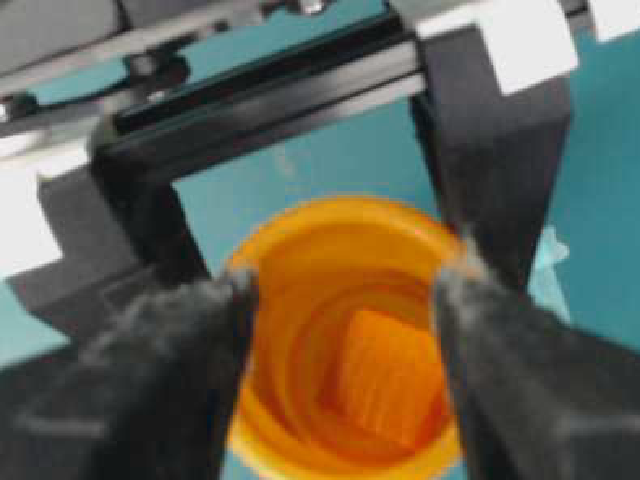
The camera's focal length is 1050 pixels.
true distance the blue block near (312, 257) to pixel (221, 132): Blue block not visible.
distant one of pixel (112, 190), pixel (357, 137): Pixel (357, 137).
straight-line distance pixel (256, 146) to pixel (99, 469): 144 mm.
